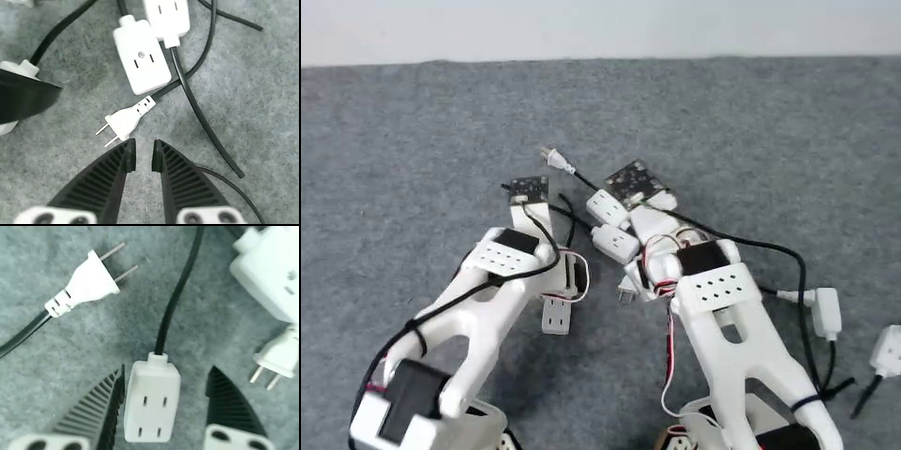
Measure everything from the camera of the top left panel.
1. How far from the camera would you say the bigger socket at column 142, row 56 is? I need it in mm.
Roughly 156 millimeters.
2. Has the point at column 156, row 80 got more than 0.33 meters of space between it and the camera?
Nope.
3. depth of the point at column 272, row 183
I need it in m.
Roughly 0.20 meters.
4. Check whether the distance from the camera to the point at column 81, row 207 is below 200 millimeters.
Yep.
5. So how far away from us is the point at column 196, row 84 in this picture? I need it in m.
Roughly 0.18 meters.
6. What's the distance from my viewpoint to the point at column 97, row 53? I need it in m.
Roughly 0.17 meters.
